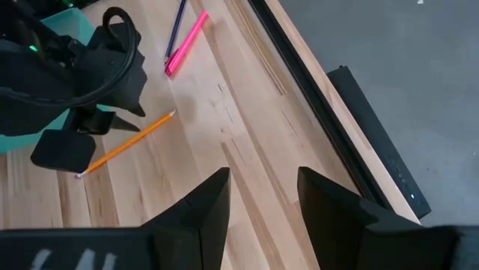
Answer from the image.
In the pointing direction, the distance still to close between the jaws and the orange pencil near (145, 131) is 268 mm.
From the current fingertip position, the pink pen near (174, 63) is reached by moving 130 mm to the left, 25 mm up and 332 mm forward.
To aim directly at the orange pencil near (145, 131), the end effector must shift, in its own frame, down.
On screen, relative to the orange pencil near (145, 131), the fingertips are lower.
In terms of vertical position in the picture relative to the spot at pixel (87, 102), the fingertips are further down.
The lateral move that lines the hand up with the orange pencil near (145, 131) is 168 mm to the left.
